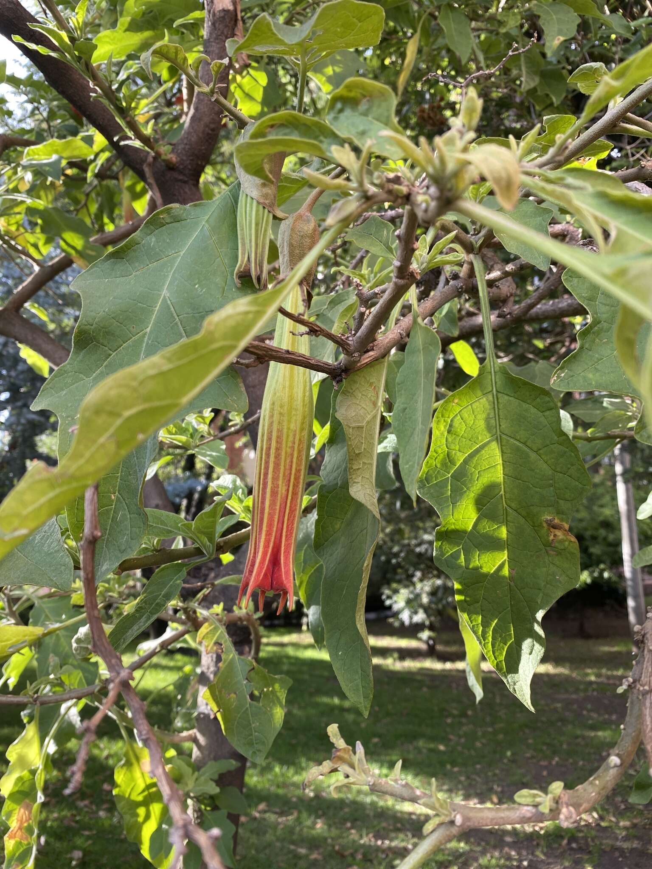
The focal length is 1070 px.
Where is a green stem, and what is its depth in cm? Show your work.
Location: (484, 309)
Edges: (476, 254), (493, 368)
Span in pixels = sqrt((493 - 476)^2 + (368 - 254)^2) = 115 px
True span ≈ 5.5 cm
Depth = focal length * true span / span in pixels = 1070 * 5.5 / 115 = 51.2 cm
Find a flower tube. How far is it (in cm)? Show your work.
Location: (283, 438)
Edges: (259, 608), (301, 212)
Span in pixels = sqrt((301 - 259)^2 + (608 - 212)^2) = 398 px
True span ≈ 17.0 cm
Depth = focal length * true span / span in pixels = 1070 * 17.0 / 398 = 45.7 cm
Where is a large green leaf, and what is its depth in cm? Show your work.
Location: (138, 331)
Edges: (96, 573), (188, 206)
Span in pixels = sqrt((188 - 96)^2 + (573 - 206)^2) = 378 px
True span ≈ 17.2 cm
Depth = focal length * true span / span in pixels = 1070 * 17.2 / 378 = 48.7 cm
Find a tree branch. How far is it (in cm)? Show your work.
Location: (391, 290)
Edges: (351, 368), (415, 214)
Span in pixels = sqrt((415 - 351)^2 + (368 - 214)^2) = 167 px
True span ≈ 6.7 cm
Depth = focal length * true span / span in pixels = 1070 * 6.7 / 167 = 42.9 cm
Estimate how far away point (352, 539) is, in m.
0.515
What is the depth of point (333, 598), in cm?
50.9
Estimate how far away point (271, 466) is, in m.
0.454
